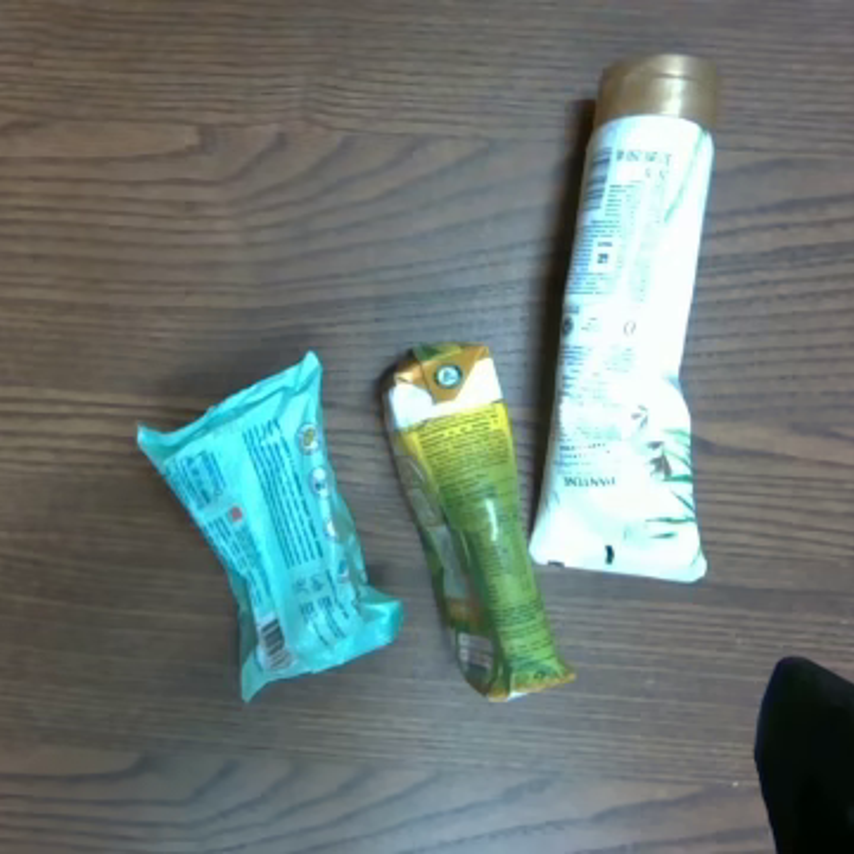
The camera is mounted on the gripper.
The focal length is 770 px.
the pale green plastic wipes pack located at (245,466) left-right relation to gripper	Left.
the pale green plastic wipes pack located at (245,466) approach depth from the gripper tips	207 mm.
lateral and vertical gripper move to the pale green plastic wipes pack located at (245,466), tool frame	Left 39 mm / down 80 mm.
